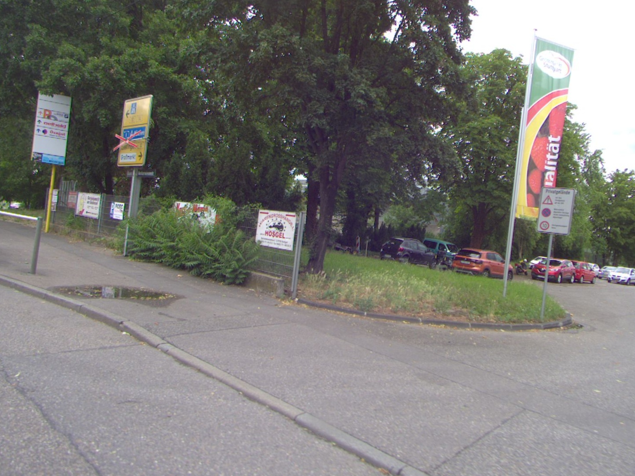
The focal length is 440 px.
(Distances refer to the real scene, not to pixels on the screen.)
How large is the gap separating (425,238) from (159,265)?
90.2 feet

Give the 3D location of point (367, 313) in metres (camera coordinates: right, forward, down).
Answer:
(0.91, 7.78, 1.31)

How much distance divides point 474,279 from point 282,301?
10878 millimetres

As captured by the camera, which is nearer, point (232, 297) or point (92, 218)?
point (232, 297)

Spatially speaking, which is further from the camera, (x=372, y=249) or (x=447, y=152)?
(x=372, y=249)

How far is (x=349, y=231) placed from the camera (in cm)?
2954

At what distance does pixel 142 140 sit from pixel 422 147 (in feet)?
23.8

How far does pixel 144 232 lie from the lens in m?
11.5

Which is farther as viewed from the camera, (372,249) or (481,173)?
(372,249)

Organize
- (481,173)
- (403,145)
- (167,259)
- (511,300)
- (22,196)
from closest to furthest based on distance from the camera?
(403,145)
(167,259)
(511,300)
(481,173)
(22,196)

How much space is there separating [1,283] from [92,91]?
32.0 feet

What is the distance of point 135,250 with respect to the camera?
38.5ft

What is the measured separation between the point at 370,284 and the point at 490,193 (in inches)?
967

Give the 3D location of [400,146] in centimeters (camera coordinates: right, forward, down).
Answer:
(172, 886, -181)

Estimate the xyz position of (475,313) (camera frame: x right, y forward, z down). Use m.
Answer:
(3.22, 8.65, 1.48)

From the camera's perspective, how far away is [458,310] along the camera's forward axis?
29.2ft

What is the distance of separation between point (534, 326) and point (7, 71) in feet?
70.1

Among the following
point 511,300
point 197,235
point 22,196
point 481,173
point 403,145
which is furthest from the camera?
point 22,196

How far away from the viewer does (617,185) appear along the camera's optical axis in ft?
216

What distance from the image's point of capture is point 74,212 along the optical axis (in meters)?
17.4

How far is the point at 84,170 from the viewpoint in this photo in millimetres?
19705

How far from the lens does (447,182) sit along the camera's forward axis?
34.2 ft

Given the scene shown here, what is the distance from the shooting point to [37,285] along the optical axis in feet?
24.0
